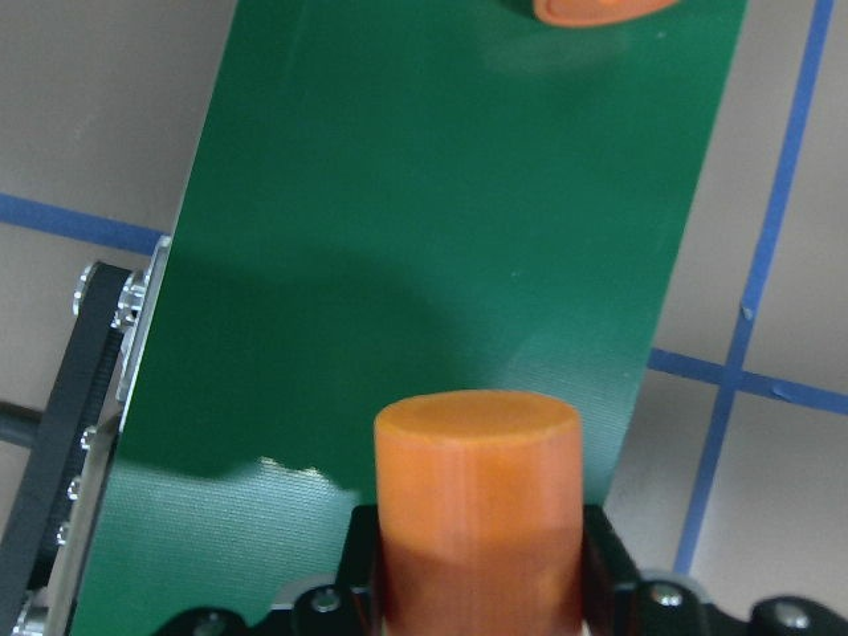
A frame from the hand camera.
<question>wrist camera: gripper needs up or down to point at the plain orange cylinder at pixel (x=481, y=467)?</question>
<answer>Up.</answer>
